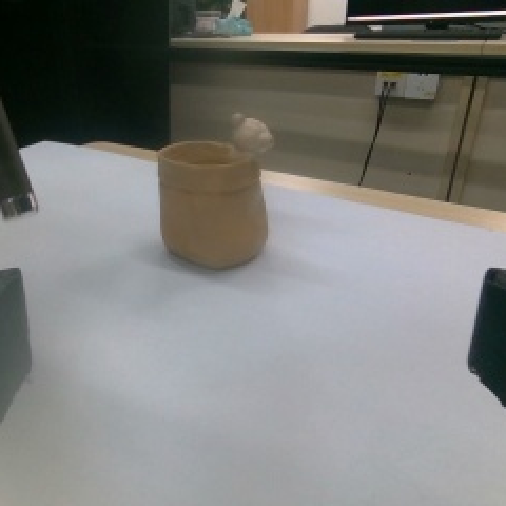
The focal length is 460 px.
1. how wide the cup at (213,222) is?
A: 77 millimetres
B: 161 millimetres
A
